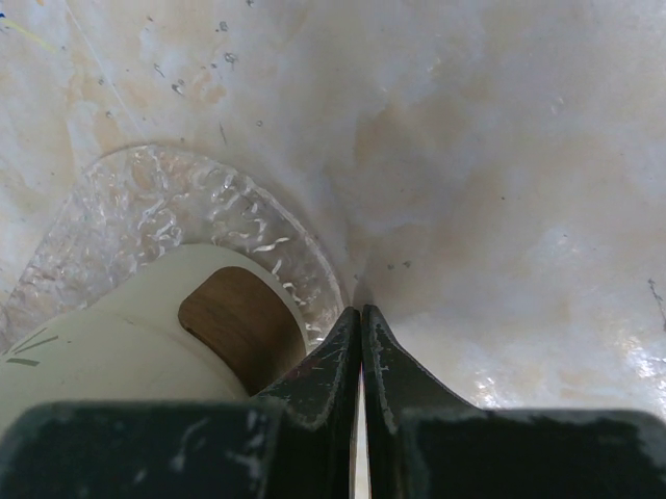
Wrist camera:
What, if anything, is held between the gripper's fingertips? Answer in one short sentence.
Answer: Nothing can be seen held between the fingertips.
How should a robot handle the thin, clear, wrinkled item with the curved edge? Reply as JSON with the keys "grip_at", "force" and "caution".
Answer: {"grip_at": "the exposed curved edge", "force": "gentle", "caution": "the pale object overlaps it, so move that first or lift slowly"}
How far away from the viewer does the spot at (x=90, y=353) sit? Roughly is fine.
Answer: 0.11 m.
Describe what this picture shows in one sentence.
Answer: A black gripper points at a stained, pale, glossy surface, where a cream-coloured rounded object with a brown patch overlaps a clear, crinkled sheet with a curved edge.
